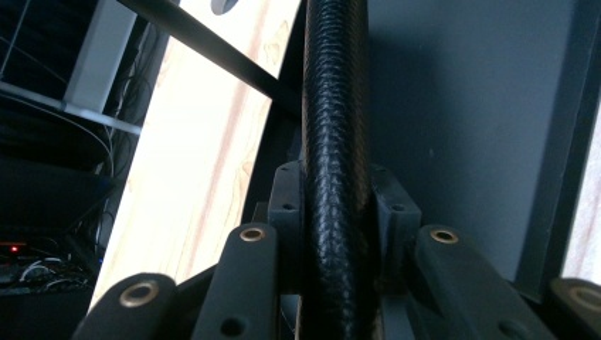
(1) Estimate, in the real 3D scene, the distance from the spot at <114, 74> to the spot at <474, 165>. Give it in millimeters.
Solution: approximately 1517 millimeters
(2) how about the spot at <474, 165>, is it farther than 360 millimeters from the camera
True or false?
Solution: false
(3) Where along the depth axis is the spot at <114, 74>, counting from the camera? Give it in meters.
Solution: approximately 1.312 meters
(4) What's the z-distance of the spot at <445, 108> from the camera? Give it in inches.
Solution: approximately 6.6 inches
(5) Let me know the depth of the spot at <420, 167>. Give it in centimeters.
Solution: approximately 16.9 centimeters
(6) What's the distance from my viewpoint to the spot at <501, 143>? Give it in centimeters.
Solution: approximately 15.0 centimeters
